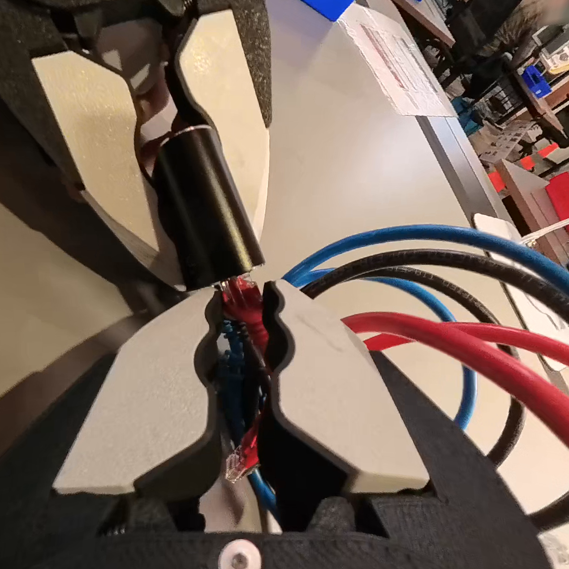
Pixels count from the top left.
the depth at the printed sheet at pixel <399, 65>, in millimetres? roughly 642 mm
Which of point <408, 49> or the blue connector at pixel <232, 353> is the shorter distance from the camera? the blue connector at pixel <232, 353>
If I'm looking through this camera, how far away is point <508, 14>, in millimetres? roughly 3321 mm
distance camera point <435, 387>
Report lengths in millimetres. roughly 300 mm
